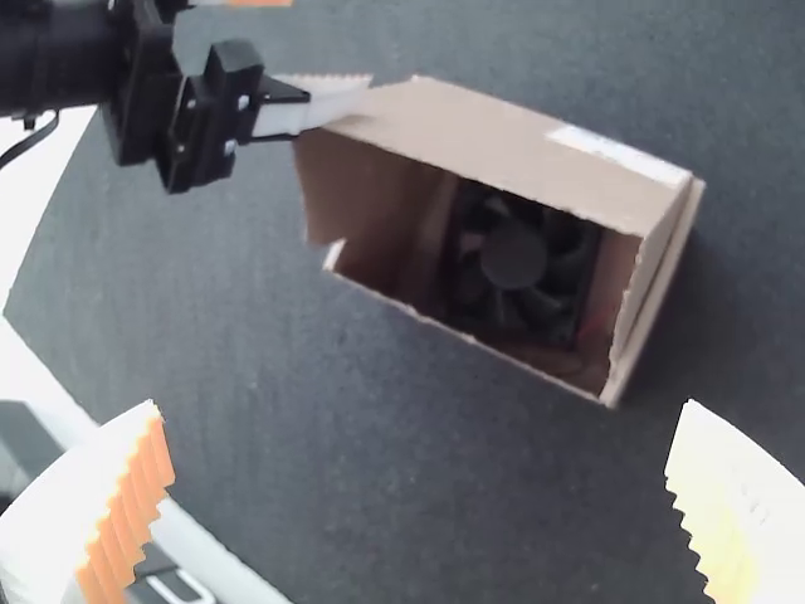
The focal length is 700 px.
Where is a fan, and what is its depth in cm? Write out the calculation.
Position in the image: (521, 254)
Edges: (444, 250), (588, 290)
Size in pixels = sqrt((588 - 444)^2 + (290 - 250)^2) = 149 px
Real size: about 9.6 cm
Distance = focal length * real size / size in pixels = 700 * 9.6 / 149 = 45.1 cm
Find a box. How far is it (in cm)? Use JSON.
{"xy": [384, 170], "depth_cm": 39.8}
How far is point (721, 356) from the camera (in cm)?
39.2
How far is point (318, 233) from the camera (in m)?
0.370
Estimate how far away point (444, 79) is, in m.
0.479
